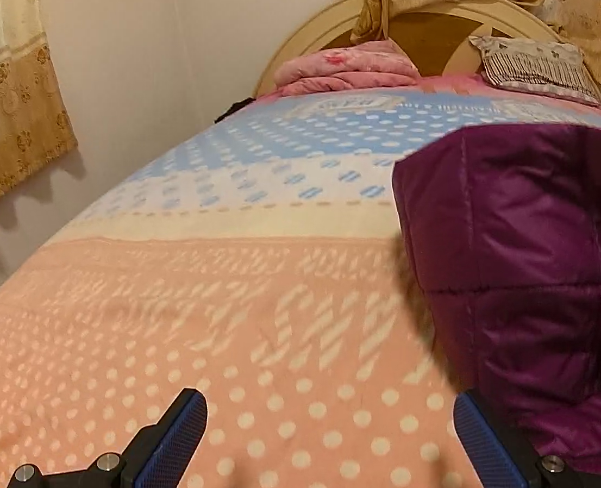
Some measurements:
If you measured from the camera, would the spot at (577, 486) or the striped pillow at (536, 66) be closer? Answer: spot at (577, 486)
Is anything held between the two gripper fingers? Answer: No, nothing is held between the two fingers.
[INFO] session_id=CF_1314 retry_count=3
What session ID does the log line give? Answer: The log line gives the session ID as CF_1314.
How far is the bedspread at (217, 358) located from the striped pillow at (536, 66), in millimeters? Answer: 1580
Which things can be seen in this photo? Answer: Bed, patterned bedspread, pillow, folded pink bedding, headboard, curtains, purple quilted item, gripper fingers
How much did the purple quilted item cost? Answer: The photo can't show what it cost, so I can't tell.
